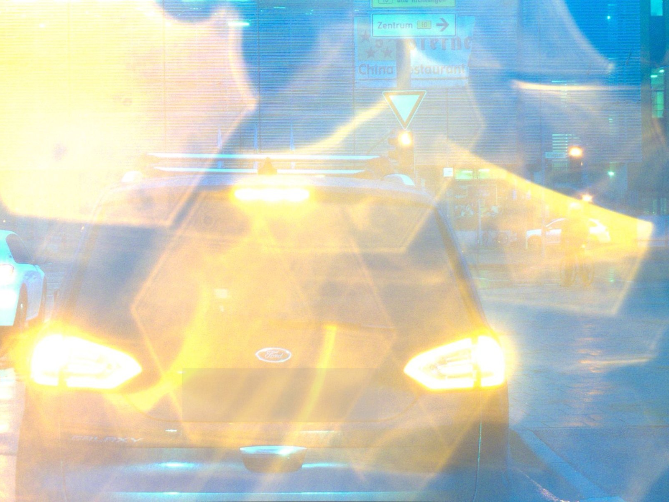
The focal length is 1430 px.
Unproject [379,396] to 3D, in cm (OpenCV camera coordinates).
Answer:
(15, 48, 476)

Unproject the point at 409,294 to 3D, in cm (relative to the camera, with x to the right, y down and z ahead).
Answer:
(25, 14, 471)

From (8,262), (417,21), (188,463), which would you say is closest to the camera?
(188,463)

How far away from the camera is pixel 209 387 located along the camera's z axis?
4684 millimetres

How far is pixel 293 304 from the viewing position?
4.74 m

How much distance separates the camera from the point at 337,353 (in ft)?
15.6

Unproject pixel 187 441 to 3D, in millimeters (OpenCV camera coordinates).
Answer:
(-476, 613, 4639)

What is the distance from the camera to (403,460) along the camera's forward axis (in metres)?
4.69

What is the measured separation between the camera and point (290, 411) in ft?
15.5

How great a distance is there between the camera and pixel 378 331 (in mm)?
4704

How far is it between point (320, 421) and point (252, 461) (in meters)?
0.26

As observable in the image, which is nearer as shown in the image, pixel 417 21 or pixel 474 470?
pixel 474 470

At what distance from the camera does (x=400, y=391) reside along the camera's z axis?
4757mm

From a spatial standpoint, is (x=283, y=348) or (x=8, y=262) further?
(x=8, y=262)

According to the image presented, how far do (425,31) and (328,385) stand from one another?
2294 cm

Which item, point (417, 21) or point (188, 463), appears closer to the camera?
point (188, 463)

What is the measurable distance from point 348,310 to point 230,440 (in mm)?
575

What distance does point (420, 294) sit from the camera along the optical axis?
472 cm

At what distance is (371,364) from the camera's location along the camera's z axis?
4.72 meters

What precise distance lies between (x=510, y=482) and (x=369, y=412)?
1.73 ft

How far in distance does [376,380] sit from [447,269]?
455mm

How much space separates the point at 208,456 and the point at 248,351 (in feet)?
1.20

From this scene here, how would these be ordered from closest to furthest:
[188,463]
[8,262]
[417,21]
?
[188,463] → [8,262] → [417,21]
